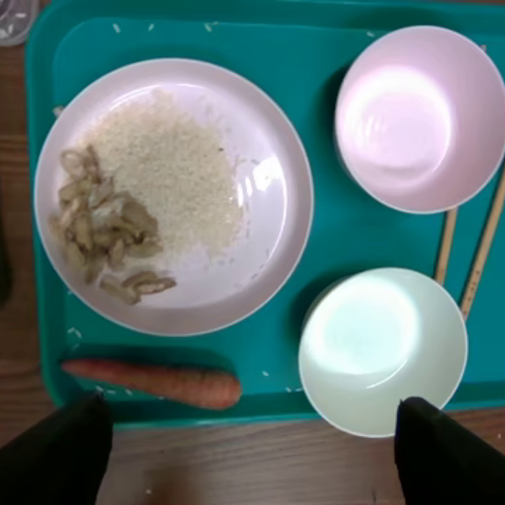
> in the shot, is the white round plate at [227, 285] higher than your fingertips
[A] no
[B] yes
B
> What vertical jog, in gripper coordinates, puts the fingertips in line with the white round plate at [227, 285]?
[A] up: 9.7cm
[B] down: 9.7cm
B
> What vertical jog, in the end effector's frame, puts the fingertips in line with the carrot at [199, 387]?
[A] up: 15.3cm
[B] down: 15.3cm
B
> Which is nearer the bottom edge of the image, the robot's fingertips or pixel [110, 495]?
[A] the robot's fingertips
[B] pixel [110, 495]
B
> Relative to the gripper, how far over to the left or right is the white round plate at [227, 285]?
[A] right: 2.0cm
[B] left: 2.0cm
B
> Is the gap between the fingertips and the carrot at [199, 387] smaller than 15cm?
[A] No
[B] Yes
A
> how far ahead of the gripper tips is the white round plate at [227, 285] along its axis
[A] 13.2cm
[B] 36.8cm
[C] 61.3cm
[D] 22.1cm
D
